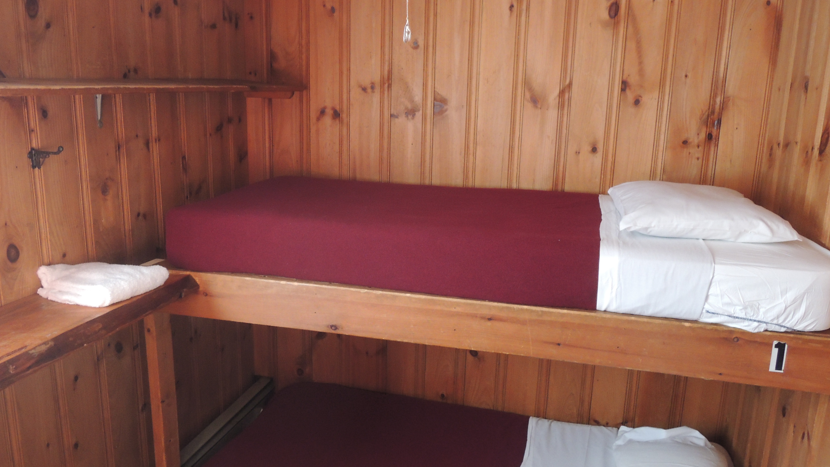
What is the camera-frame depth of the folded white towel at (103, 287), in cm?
181.8
